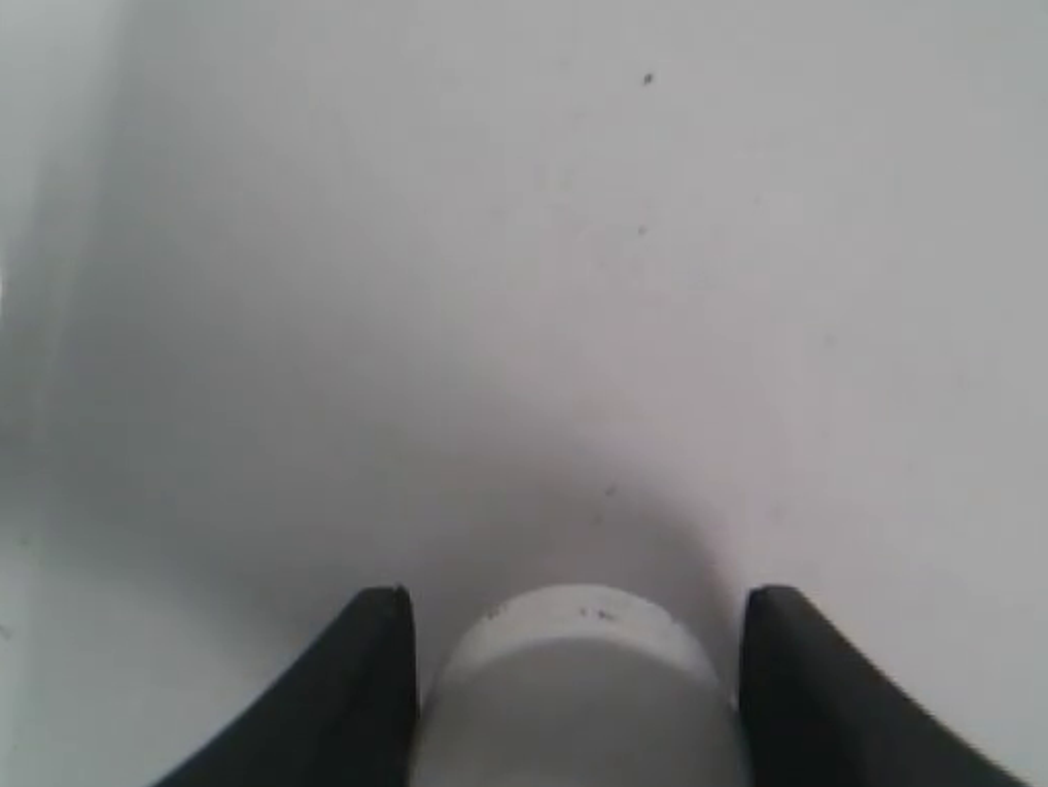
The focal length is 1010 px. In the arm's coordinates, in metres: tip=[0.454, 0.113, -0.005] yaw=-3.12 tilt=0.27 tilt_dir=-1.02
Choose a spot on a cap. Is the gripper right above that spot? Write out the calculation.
Cap: pixel (583, 763)
Going straight down, the gripper lands at: (581, 675)
Gap right in the image ≈ 0.002 m
Gap up in the image ≈ -0.001 m
Image right, in the arm's axes = (cos(yaw), sin(yaw)) = (cos(-3.12), sin(-3.12)) = (-1.000, -0.022)
Image up, in the arm's axes = (-sin(yaw), cos(yaw)) = (0.022, -1.000)
Move = gap right · image right + gap up · image up = 0.002 · (-1.000, -0.022) + (-0.001) · (0.022, -1.000) = (-0.002, 0.001) m
New position = tip + move = (0.454, 0.113) + (-0.002, 0.001) = (0.452, 0.114) m
Distance to move = √((-0.002)² + 0.001²) = 0.002 m
Lined up (within 0.02 m)? 0.002 < 0.02, so yes
